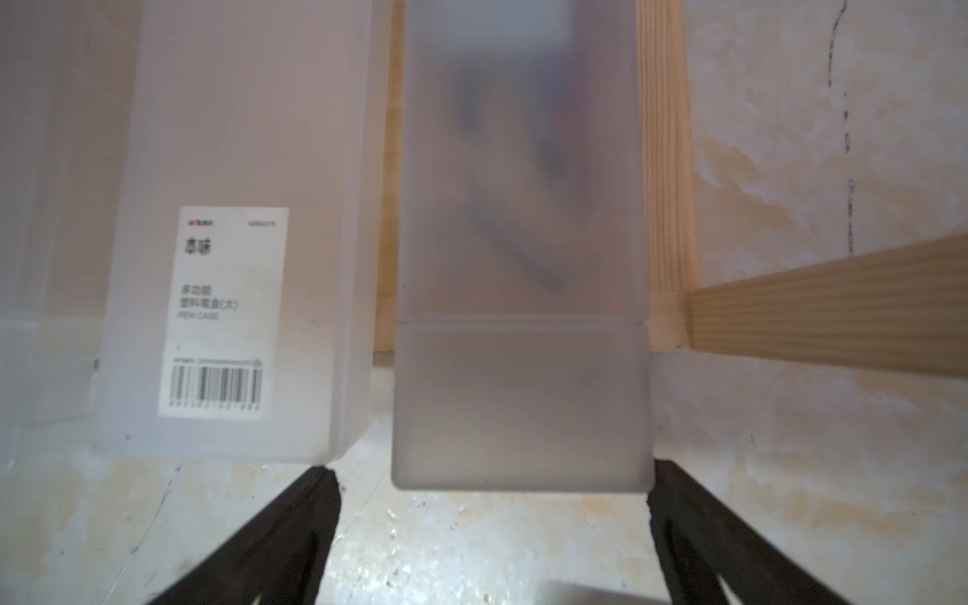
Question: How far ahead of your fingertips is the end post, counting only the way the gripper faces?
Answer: 8.1 cm

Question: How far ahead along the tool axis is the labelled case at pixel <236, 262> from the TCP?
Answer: 3.3 cm

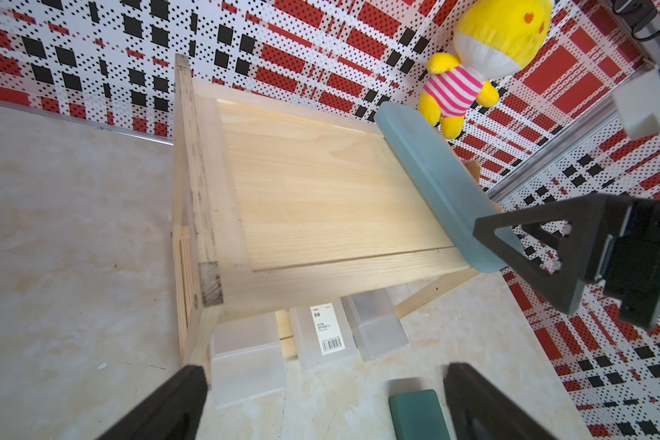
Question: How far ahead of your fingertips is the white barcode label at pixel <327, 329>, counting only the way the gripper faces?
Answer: 17.6 cm

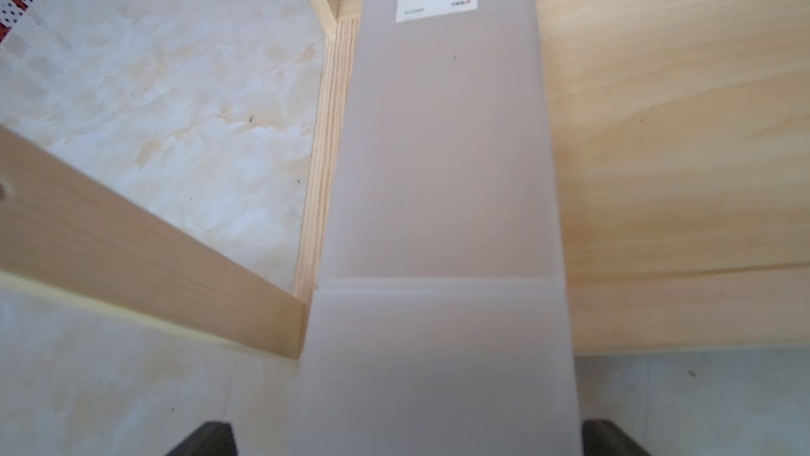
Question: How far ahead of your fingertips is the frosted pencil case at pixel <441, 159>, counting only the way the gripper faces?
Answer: 5.5 cm

